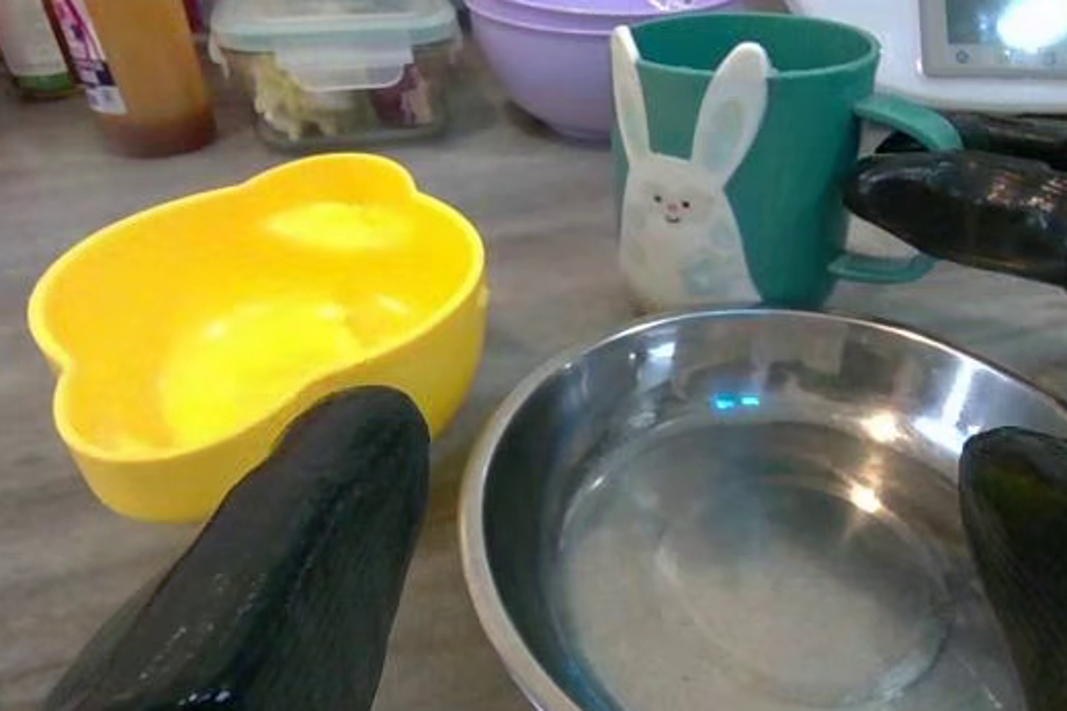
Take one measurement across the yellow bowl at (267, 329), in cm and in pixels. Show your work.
Real size ≈ 10.0 cm
Edges: (54, 407), (481, 252)
Size in pixels = √((481 - 54)² + (407 - 252)²) = 454 px
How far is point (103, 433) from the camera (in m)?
0.177
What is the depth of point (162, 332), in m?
0.231
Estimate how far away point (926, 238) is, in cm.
21.5
